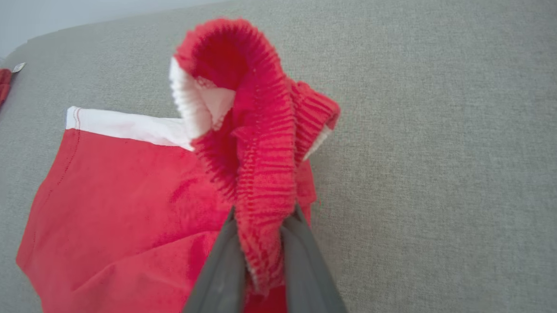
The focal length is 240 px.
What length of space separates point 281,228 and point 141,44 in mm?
307

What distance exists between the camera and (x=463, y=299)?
0.124 m

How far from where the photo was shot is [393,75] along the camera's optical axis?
0.185 m

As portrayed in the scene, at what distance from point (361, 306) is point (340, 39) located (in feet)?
0.680

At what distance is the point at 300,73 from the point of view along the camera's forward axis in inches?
8.02

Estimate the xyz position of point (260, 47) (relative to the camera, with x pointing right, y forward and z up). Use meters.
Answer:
(-0.006, 0.074, 0.035)

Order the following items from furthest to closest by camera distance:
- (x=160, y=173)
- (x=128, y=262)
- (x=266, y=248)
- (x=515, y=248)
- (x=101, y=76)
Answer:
(x=101, y=76) > (x=160, y=173) > (x=128, y=262) > (x=515, y=248) > (x=266, y=248)

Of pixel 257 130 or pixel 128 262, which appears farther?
pixel 128 262

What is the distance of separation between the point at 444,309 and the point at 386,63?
6.78 inches

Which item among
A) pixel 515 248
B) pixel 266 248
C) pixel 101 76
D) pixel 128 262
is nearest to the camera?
pixel 266 248

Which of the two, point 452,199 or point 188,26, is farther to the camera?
point 188,26

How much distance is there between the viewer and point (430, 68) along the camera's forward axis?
0.598 ft

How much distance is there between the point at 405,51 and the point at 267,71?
168mm

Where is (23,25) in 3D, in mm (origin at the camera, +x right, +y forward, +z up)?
(-702, 590, 363)

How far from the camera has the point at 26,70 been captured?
33.2 cm

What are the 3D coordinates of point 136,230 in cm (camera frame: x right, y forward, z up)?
(-10.6, 17.0, -5.5)

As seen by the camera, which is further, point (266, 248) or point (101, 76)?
point (101, 76)

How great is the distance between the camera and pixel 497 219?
13.5 centimetres

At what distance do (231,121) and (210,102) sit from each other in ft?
0.034

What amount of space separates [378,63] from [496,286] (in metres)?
0.166

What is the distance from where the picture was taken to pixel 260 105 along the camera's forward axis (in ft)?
0.265

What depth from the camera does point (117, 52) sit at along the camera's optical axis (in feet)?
0.923

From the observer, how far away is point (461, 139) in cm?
15.6
